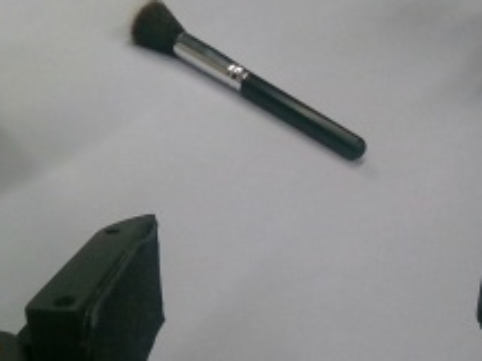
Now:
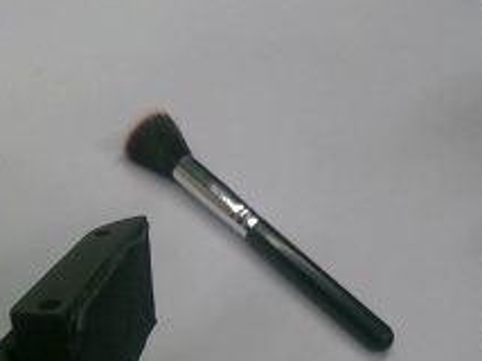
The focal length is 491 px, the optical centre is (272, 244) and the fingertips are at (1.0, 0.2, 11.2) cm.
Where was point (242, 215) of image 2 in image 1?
[235, 72]
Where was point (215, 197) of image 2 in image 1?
[211, 61]
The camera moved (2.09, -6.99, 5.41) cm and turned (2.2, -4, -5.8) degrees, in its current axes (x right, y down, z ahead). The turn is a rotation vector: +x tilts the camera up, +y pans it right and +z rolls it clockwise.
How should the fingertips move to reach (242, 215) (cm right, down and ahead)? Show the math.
Match in image 1: (235, 72)
Lens distortion: small
With the camera's turn undone = (235, 72) rotated by (-2.2, 4, 5.8) degrees = (286, 92)
Disparity in y = 92 - 215 = -123 px
Pixels from centre = 92 - 244 = -152 px
Depth = (focal length × move down - pixels from centre × move ahead) / disparity = (491 × (-6.99) - (-152) × 5.41) / (-123) = (-3432.09 - (-822.32)) / (-123) = -2609.77 / (-123) = 21.2 cm
Right of the camera = (x - centre x) × depth / focal length = (242 - 272) × 21.2 / 491 = -1.3 cm
Down from the camera = (y - centre y) × depth / focal length = (215 - 244) × 21.2 / 491 = -1.3 cm
From the fingertips = (right, down, depth) - fingertips = (-1.3, -1.3, 21.2) - (1.0, 0.2, 11.2) = (-2.3, -1.5, 10.0) cm
Is that point where the fingertips would close? no
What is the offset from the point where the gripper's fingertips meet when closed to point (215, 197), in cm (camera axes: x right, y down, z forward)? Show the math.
Match in image 1: (211, 61)
Lens distortion: small
With the camera's turn undone = (211, 61) rotated by (-2.2, 4, 5.8) degrees = (264, 80)
Disparity in y = 80 - 197 = -117 px
Pixels from centre = 80 - 244 = -164 px
Depth = (focal length × move down - pixels from centre × move ahead) / disparity = (491 × (-6.99) - (-164) × 5.41) / (-117) = (-3432.09 - (-887.24)) / (-117) = -2544.85 / (-117) = 21.8 cm
Right of the camera = (x - centre x) × depth / focal length = (215 - 272) × 21.8 / 491 = -2.5 cm
Down from the camera = (y - centre y) × depth / focal length = (197 - 244) × 21.8 / 491 = -2.1 cm
From the fingertips = (right, down, depth) - fingertips = (-2.5, -2.1, 21.8) - (1.0, 0.2, 11.2) = (-3.5, -2.3, 10.6) cm
Is that point where the fingertips would close? no
